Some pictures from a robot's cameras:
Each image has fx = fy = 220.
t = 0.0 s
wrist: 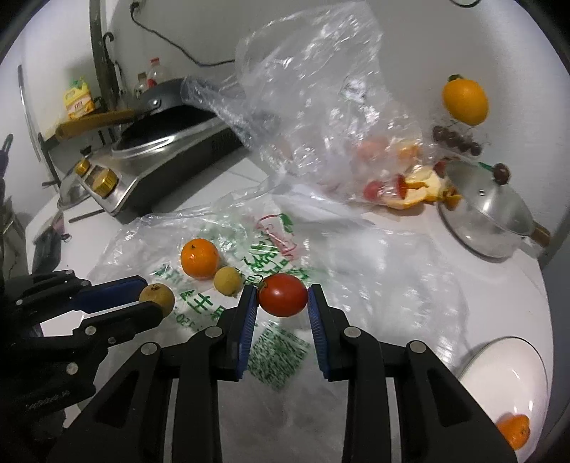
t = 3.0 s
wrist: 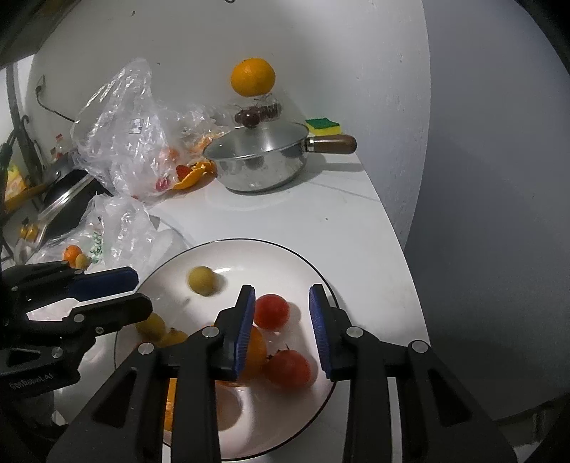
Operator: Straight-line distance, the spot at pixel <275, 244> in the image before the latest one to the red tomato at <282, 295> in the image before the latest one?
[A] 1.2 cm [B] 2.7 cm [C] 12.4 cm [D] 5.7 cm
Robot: C
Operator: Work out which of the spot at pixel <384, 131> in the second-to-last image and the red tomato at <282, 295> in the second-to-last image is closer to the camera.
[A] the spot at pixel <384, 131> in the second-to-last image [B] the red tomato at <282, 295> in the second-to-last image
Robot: B
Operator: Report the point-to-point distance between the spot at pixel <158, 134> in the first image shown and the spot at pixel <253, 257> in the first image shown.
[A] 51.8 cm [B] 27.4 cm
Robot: B
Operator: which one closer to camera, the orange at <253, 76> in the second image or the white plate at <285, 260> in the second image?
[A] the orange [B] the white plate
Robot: B
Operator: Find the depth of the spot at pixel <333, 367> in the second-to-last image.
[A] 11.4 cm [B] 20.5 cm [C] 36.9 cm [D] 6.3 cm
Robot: D
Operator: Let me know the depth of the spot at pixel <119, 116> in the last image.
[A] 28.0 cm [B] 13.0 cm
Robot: A
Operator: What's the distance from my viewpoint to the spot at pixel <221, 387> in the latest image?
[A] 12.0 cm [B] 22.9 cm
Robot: A
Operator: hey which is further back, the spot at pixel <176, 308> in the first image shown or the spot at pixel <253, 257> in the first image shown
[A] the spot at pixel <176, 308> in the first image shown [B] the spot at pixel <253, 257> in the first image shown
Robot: B
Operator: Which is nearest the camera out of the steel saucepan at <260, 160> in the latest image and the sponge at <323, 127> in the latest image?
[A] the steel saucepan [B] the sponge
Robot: A
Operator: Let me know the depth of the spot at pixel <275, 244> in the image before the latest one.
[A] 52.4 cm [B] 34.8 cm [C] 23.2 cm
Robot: C
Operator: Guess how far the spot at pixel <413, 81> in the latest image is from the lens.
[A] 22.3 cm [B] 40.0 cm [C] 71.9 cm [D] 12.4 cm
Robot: B
